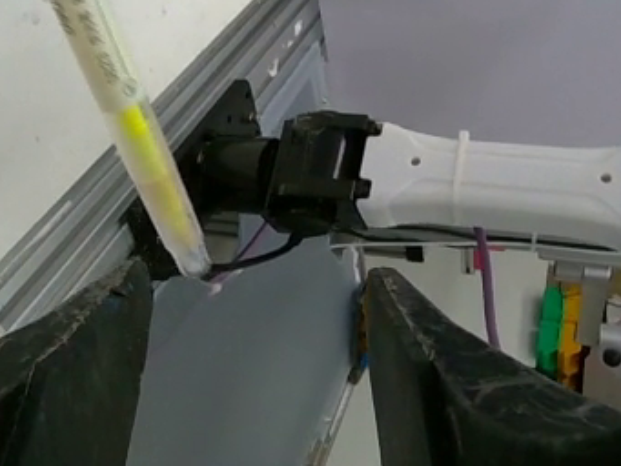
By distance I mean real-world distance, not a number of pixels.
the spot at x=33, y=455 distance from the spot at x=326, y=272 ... 838 mm
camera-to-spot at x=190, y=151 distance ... 554 mm
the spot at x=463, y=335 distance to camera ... 103 mm
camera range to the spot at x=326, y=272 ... 919 mm
